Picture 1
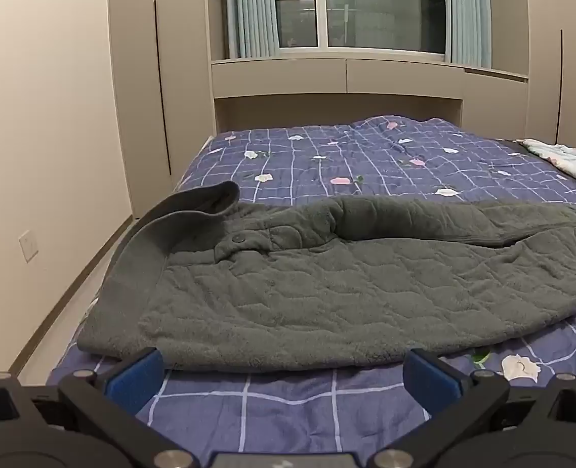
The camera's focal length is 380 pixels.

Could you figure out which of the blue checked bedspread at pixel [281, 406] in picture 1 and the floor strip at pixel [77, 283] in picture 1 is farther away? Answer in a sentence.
That's the floor strip.
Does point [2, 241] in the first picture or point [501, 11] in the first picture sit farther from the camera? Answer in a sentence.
I'd go with point [501, 11] in the first picture.
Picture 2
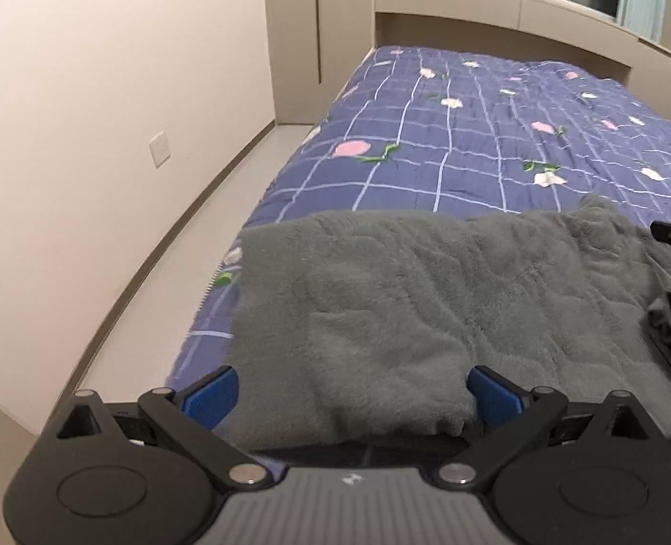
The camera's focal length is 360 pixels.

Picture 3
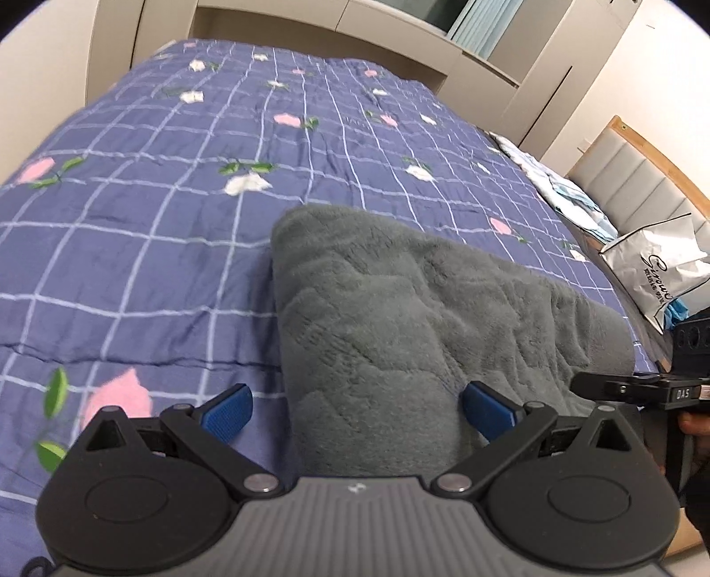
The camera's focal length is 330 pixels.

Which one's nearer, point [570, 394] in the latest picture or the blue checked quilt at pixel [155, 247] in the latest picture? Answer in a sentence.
Point [570, 394] in the latest picture is nearer.
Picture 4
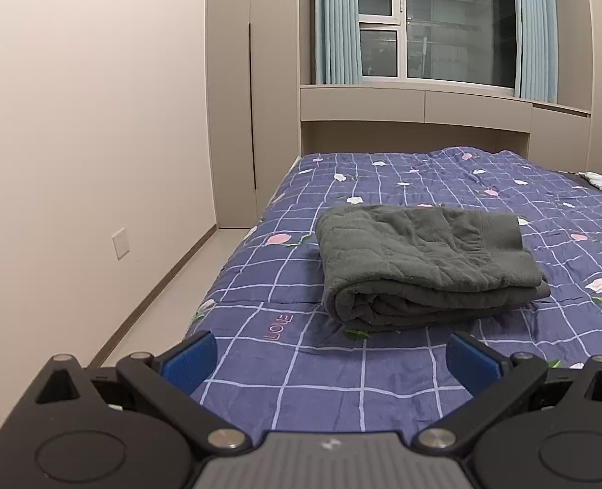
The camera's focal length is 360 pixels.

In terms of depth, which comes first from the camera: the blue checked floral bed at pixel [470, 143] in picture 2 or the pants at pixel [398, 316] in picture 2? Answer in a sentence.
The pants are the nearer one.
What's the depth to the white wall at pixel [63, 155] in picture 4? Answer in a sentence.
It's 0.92 meters away.
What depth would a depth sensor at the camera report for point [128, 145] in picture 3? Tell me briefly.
Looks like 0.26 meters.
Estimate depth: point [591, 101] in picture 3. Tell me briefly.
Roughly 1.51 meters from the viewpoint.
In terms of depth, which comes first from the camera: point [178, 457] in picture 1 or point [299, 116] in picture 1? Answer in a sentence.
Point [178, 457] in picture 1 is closer.
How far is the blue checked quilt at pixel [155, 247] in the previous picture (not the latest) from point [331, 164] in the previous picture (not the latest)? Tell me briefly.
Roughly 0.25 meters.
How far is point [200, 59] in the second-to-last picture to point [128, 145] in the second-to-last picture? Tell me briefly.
Around 0.52 meters, point to point.
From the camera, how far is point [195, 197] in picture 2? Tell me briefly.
About 1.30 meters from the camera.
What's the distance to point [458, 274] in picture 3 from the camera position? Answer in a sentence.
It's roughly 0.17 meters from the lens.
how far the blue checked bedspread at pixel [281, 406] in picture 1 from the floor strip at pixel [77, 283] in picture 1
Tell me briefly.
Straight line: 1.49 meters.
